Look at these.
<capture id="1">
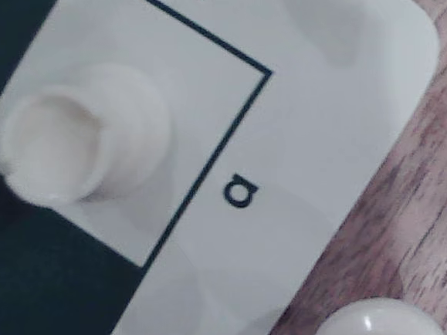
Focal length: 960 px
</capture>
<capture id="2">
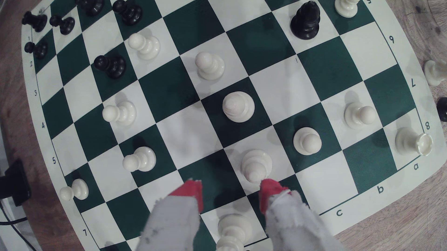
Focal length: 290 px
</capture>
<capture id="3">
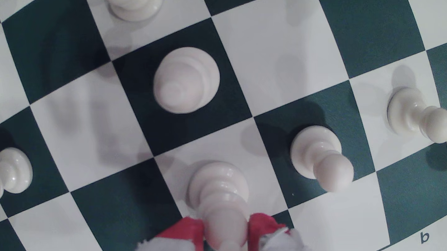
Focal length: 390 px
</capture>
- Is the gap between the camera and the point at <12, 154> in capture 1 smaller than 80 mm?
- No.
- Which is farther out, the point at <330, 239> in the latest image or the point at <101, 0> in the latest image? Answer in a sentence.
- Of the point at <330, 239> in the latest image and the point at <101, 0> in the latest image, the one sitting further away is the point at <330, 239> in the latest image.
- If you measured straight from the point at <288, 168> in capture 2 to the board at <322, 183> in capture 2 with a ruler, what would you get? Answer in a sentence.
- The distance separating the point at <288, 168> in capture 2 and the board at <322, 183> in capture 2 is roughly 26 mm.
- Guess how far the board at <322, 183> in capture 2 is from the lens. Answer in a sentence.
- The estimated depth of the board at <322, 183> in capture 2 from the camera is 188 mm.
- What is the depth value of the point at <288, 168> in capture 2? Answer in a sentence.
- The camera is separated from the point at <288, 168> in capture 2 by 191 mm.
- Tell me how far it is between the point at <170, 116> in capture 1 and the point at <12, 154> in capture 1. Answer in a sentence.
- Going straight from the point at <170, 116> in capture 1 to the point at <12, 154> in capture 1 covers 36 mm.
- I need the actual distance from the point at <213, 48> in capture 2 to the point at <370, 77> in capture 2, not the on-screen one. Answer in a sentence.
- A straight line from the point at <213, 48> in capture 2 to the point at <370, 77> in capture 2 would be 114 mm long.
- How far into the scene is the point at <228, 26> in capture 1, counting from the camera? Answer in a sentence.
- Seen from the camera, the point at <228, 26> in capture 1 lies at a depth of 148 mm.
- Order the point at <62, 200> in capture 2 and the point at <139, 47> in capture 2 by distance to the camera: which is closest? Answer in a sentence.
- In the comparison between the point at <62, 200> in capture 2 and the point at <139, 47> in capture 2, the closer to the camera is the point at <139, 47> in capture 2.
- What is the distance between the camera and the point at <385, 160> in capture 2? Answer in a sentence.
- The distance from the camera to the point at <385, 160> in capture 2 is 183 mm.
